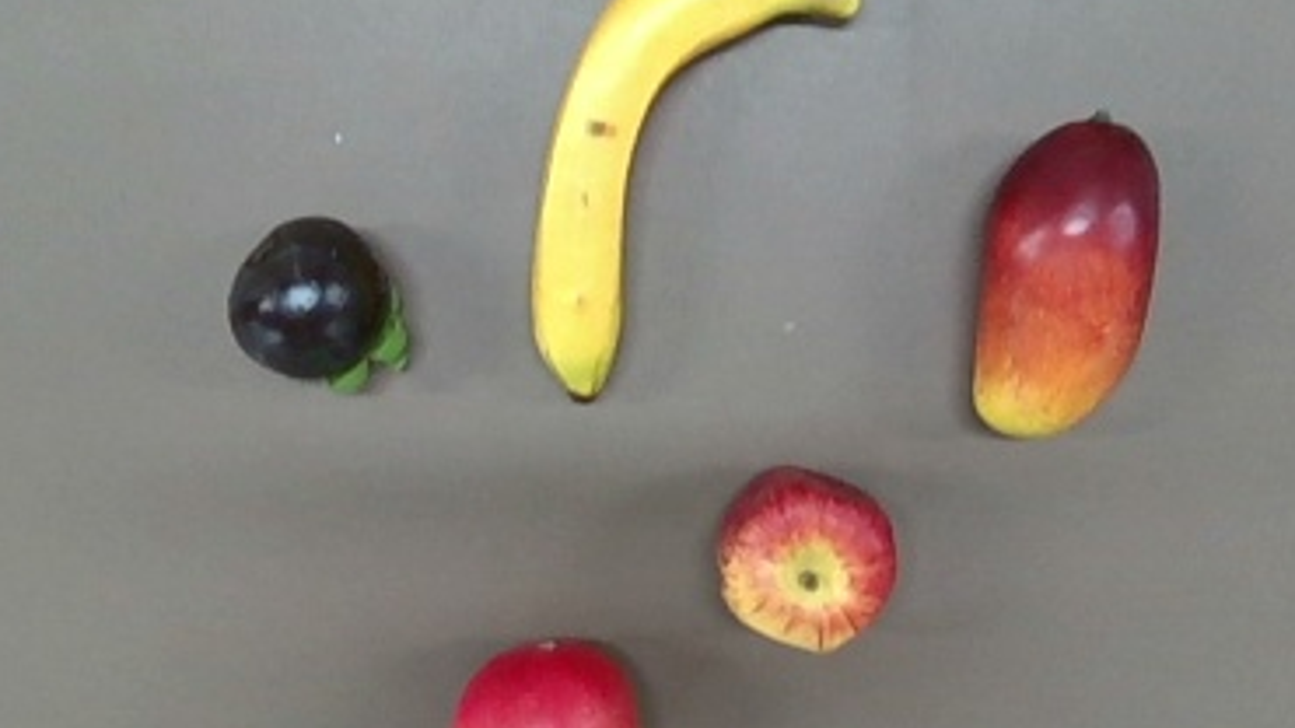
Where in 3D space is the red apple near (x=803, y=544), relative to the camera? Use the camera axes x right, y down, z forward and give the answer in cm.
(5.7, 4.7, 50.3)
